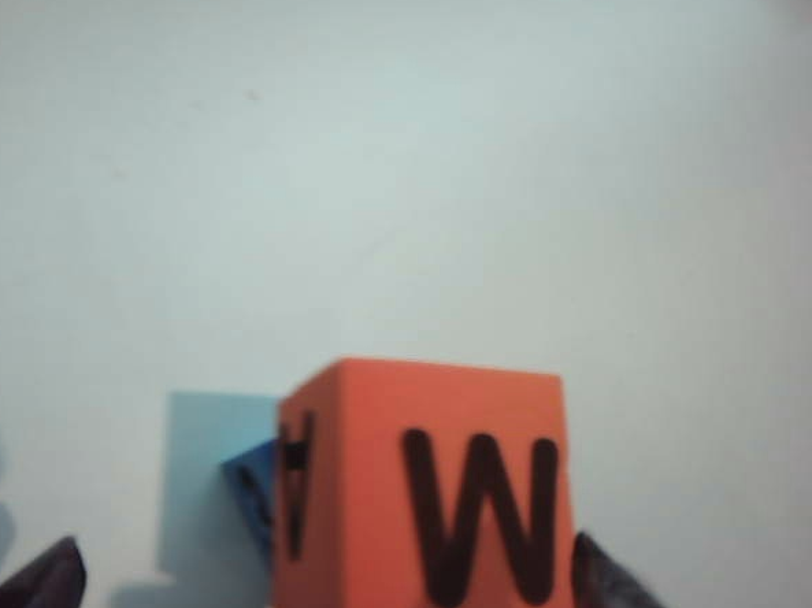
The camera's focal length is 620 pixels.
How far ahead of your fingertips is the orange block near (427,515), counting only the way the gripper faces?
1: 0.6 in
2: 1.3 in
1
Lateral shift needed to align the end effector with the orange block near (427,515)?
right by 0.7 in
Looking at the image, is the blue block near (254,492) situated on the gripper's left or right?
1: left
2: right
1
